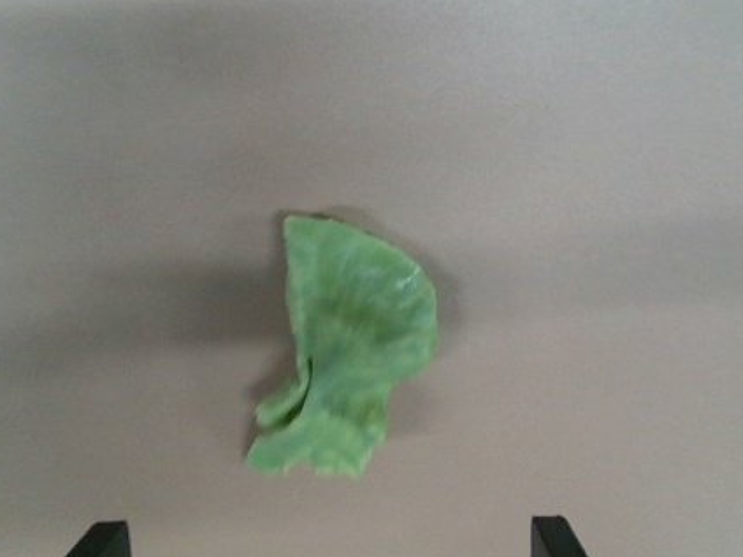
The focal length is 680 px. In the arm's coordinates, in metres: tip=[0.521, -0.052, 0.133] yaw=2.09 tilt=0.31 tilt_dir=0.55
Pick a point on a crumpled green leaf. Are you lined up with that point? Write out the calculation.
Crumpled green leaf: at (343, 354)
Where the gripper would land: (345, 296)
Error right in the picture ≈ -0.001 m
Error up in the picture ≈ -0.027 m
Picture right, in the arm's axes = (cos(yaw), sin(yaw)) = (cos(2.09), sin(2.09)) = (-0.496, 0.868)
Picture up, in the arm's axes = (-sin(yaw), cos(yaw)) = (-0.868, -0.496)
Move = error right · picture right + error up · picture up = -0.001 · (-0.496, 0.868) + (-0.027) · (-0.868, -0.496) = (0.024, 0.013) m
New position = tip + move = (0.521, -0.052) + (0.024, 0.013) = (0.545, -0.039) m
Length of the move = √(0.024² + 0.013²) = 0.027 m
Lined up (within 0.02 m)? 0.027 ≥ 0.02, so no
